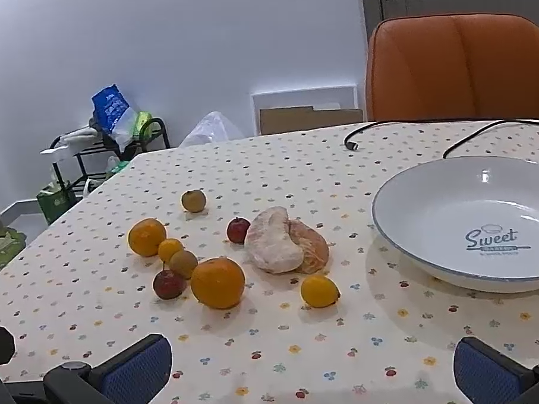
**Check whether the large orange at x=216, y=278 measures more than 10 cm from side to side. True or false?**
False.

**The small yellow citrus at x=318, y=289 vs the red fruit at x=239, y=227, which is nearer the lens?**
The small yellow citrus.

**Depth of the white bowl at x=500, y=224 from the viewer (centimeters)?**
38.0 cm.

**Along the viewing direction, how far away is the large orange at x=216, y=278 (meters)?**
0.331 m.

